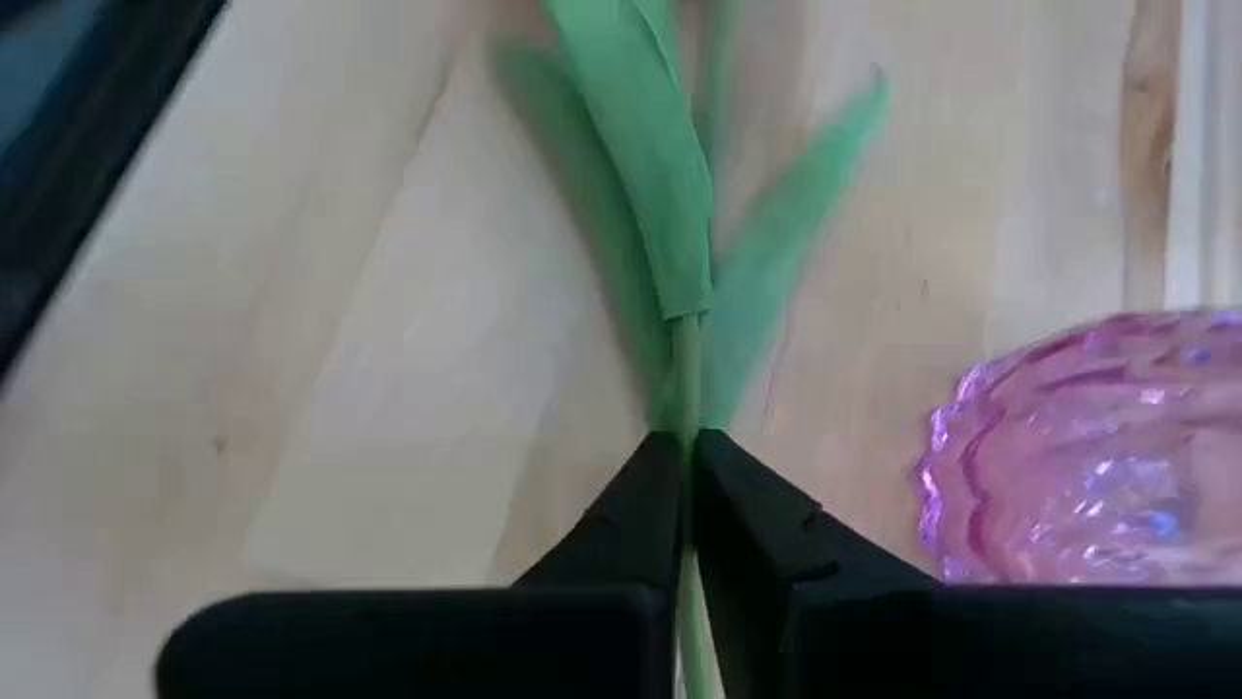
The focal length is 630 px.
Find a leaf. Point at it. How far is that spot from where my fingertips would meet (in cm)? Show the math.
Where the fingertips would meet: pixel (693, 456), depth ≈ 10.9 cm
Leaf: pixel (761, 265), depth ≈ 12.5 cm
Ahead = object depth - fingertip depth = 12.5 - 10.9 = 1.6 cm
Right of the fingertips ≈ 1.5 cm
Down from the fingertips ≈ -3.5 cm
Straight-line distance = √(ahead² + right² + down²) = √(1.6² + 1.5² + (-3.5)²) = 4.1 cm
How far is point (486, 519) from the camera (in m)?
0.11
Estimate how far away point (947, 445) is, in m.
0.12
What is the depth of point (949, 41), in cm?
15.4
